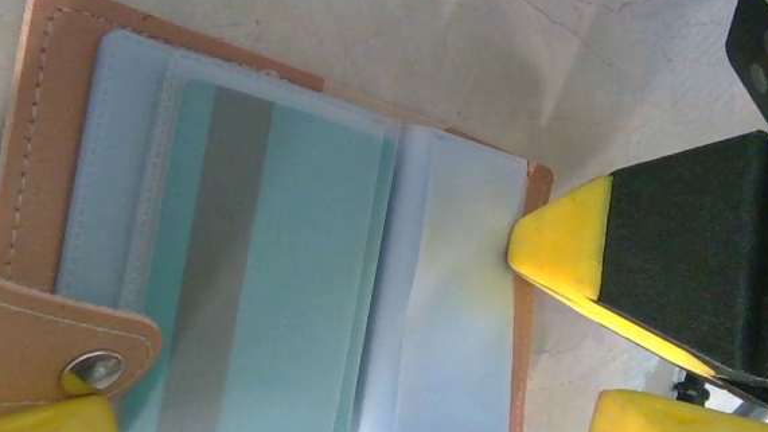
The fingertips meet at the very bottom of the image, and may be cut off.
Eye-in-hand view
Please report the left/right offset of the teal credit card at 275,329 from the gripper. Tell me briefly. Looks like 1.6 cm to the left.
Estimate the vertical offset, in the gripper frame, from the end-effector axis to the teal credit card at 275,329. Tell me briefly. Moving 0.3 cm up aligns it.
How far left or right of the fingertips is the card holder at 39,152? Tell me briefly. It's 5.2 cm to the left.
The teal credit card at 275,329: still ahead of the fingertips after they advance 0.93 cm in the direction they face? Reply YES or NO. YES
What's the camera's distance to the card holder at 39,152? Tell me briefly. Estimated at 8.7 cm.
